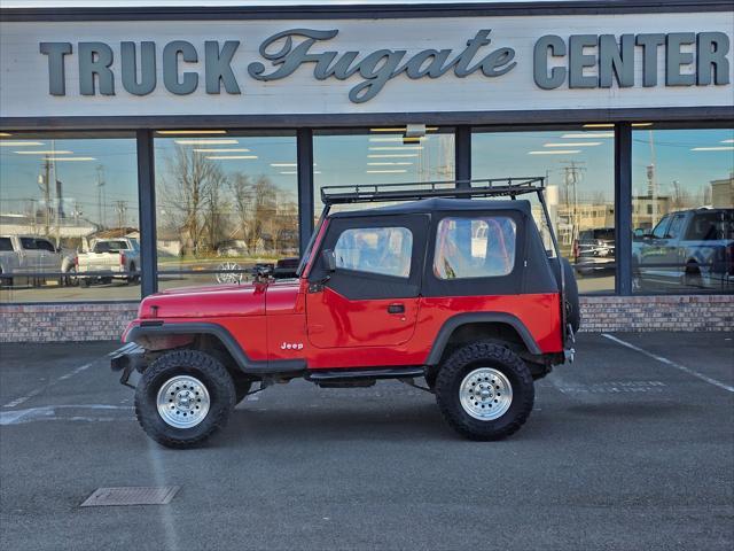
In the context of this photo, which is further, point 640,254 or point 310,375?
point 640,254

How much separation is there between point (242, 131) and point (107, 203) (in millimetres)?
2668

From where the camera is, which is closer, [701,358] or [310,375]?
[310,375]

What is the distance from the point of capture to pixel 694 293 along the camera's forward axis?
41.3 feet

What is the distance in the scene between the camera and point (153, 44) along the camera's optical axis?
11.5 metres

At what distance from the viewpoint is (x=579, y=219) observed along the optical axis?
12758 millimetres

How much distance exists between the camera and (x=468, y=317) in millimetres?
6441

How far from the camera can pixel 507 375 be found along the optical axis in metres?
6.37

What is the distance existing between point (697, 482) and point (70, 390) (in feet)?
22.6

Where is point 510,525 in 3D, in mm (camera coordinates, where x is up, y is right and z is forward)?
(-1566, 903, 4551)

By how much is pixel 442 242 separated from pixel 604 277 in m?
6.99

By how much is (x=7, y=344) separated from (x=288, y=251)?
16.2 feet

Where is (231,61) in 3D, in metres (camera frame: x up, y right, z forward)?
(3.38, -2.15, 11.47)

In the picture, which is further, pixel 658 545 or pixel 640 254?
pixel 640 254

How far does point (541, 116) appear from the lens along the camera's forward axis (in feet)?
38.1

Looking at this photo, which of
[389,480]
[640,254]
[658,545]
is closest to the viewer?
[658,545]

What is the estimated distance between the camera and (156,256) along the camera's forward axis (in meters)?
12.5

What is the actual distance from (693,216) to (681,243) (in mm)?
531

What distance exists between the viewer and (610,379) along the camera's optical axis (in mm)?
8859

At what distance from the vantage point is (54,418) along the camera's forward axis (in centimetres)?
743

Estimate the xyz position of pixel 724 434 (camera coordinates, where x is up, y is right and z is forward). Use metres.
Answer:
(-1.42, 3.18, 6.46)

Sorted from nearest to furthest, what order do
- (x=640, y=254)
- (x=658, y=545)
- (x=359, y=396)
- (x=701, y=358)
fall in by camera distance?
(x=658, y=545)
(x=359, y=396)
(x=701, y=358)
(x=640, y=254)

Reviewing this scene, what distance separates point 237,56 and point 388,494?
27.6 ft
